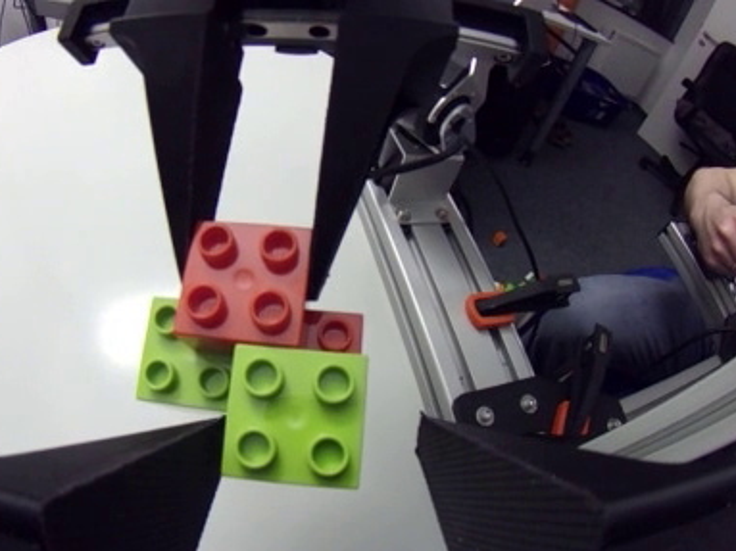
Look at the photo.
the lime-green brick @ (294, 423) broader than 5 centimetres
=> Nope
